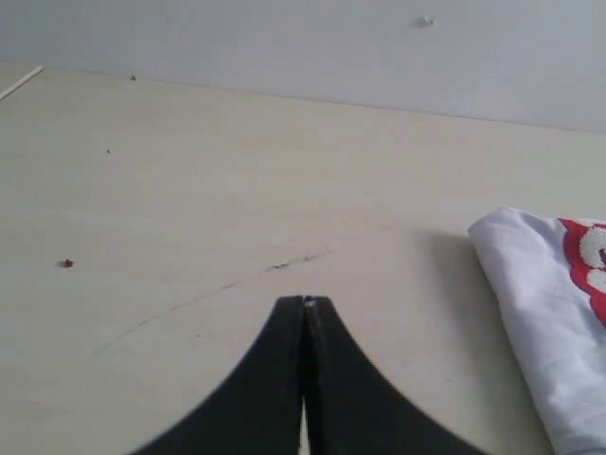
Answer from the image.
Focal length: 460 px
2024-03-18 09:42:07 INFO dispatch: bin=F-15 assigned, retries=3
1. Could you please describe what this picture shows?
It shows a mostly bare, pale wooden-looking surface with a white fabric item with a red pattern at the right edge, a dark pointed gripper at the bottom, and a light wall behind.
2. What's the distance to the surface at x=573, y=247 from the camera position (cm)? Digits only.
39.0
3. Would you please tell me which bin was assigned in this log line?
The assigned bin was F-15.
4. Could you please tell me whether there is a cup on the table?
No, there isn't.
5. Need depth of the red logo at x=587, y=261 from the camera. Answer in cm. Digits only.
38.3
